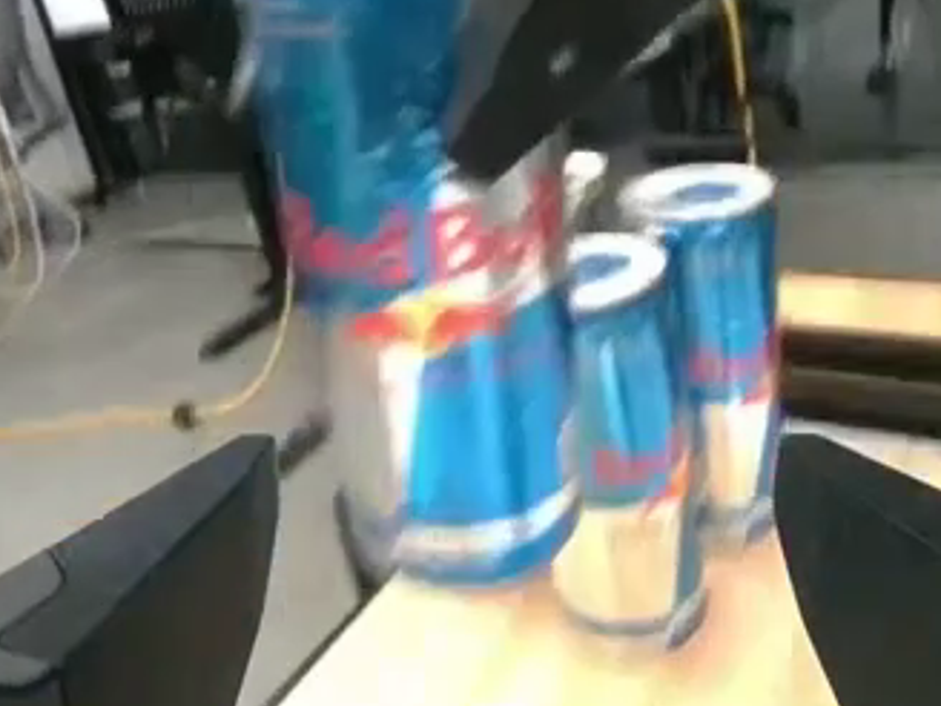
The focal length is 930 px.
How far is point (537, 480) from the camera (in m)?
0.18
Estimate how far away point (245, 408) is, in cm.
244.8
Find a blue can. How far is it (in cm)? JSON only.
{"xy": [632, 563], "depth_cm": 29.2}
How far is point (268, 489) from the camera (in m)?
0.10
